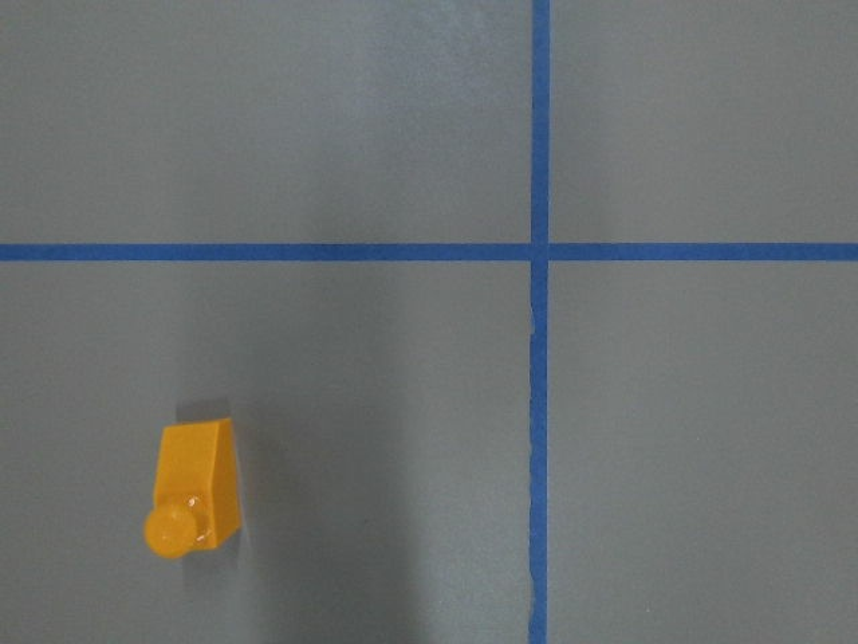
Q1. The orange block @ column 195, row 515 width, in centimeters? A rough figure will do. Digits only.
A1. 4

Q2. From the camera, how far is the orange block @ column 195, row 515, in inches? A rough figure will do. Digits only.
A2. 12

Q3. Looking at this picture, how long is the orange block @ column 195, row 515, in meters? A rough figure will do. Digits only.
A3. 0.07

